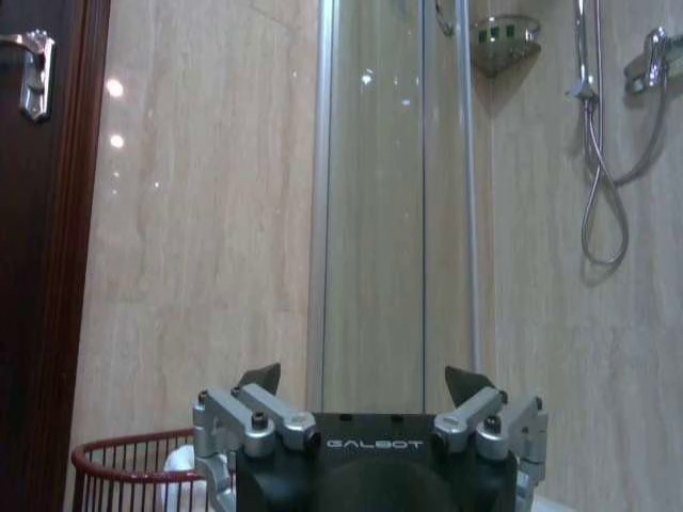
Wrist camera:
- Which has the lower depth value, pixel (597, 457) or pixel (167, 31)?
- Pixel (167, 31)
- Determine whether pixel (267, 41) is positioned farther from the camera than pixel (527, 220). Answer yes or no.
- No
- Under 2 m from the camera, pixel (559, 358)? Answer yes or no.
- Yes
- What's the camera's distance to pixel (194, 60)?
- 0.836 m
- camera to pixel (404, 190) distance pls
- 0.716 m
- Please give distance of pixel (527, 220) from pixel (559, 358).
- 0.396 m
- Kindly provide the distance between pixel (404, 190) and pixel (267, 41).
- 0.531 m
